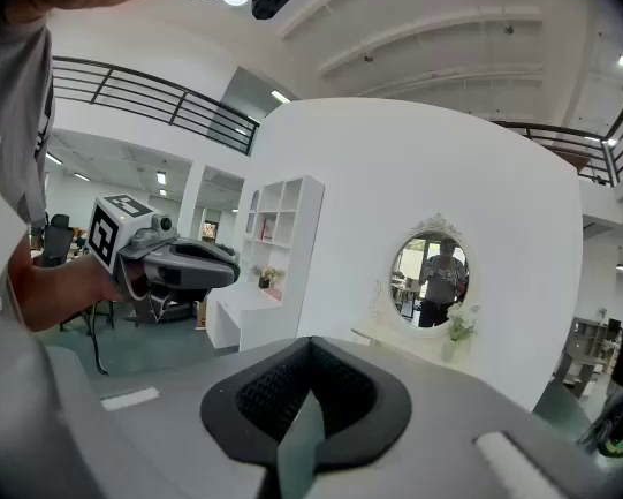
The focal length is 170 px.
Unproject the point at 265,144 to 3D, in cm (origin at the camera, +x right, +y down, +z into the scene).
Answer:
(-80.3, -182.1, 269.8)

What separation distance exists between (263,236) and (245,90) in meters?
3.95

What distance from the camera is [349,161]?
56.02 inches

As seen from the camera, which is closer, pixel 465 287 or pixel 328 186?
pixel 465 287

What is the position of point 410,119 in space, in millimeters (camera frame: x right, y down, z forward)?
(766, -1006, 1046)

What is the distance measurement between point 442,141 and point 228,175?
3316 millimetres

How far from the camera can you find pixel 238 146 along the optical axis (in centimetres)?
312.4

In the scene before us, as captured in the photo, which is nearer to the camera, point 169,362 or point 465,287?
point 465,287

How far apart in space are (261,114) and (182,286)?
483.5 cm

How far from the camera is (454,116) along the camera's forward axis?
81.9cm

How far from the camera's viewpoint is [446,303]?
2.693 ft

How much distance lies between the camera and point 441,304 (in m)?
0.84

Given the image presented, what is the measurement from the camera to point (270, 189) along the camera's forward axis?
6.159 feet

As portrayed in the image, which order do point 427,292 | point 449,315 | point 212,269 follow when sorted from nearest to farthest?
point 212,269 < point 449,315 < point 427,292

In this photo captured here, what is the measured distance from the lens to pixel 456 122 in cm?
80.9

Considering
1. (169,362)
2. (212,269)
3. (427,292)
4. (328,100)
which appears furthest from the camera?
(328,100)

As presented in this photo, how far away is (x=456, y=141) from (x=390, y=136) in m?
0.50

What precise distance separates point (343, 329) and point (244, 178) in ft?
10.27

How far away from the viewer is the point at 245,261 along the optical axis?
206.9 centimetres

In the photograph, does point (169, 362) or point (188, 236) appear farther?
point (188, 236)

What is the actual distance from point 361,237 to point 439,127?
997 mm

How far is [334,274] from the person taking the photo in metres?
1.42

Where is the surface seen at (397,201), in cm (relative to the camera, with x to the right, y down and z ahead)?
(58.7, -32.8, 108.7)
